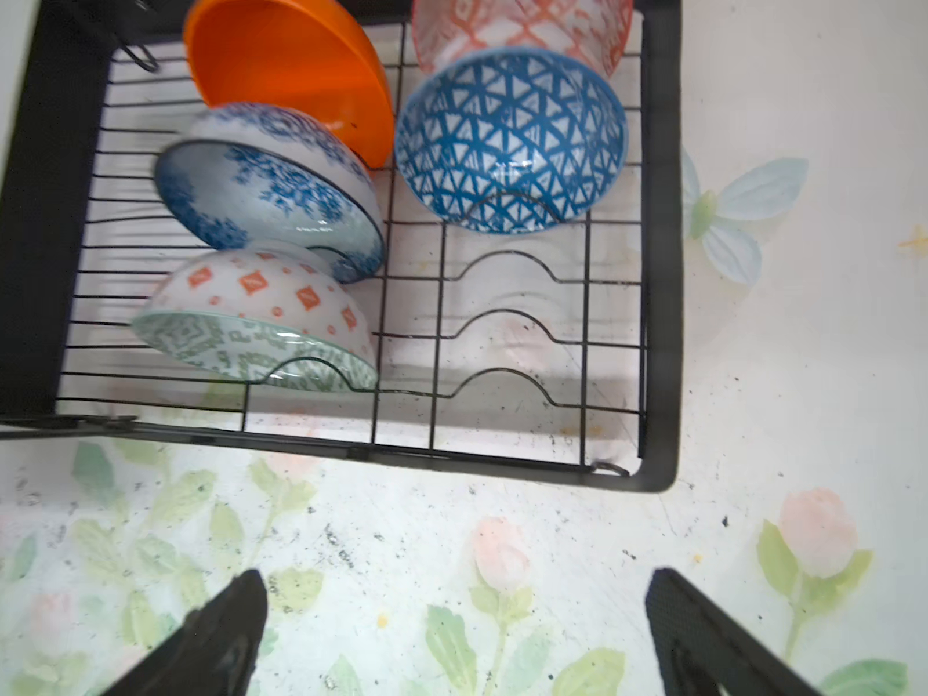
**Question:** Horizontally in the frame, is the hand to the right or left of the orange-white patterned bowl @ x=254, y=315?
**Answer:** right

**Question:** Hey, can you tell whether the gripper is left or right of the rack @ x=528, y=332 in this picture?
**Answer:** left

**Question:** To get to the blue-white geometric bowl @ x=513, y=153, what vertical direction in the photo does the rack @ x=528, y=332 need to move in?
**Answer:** up

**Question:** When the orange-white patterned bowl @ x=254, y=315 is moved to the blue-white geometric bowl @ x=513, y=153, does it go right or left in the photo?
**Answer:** right

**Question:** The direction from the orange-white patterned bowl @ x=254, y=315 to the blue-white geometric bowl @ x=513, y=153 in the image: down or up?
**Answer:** up

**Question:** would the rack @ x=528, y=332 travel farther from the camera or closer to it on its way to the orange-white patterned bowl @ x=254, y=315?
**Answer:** closer

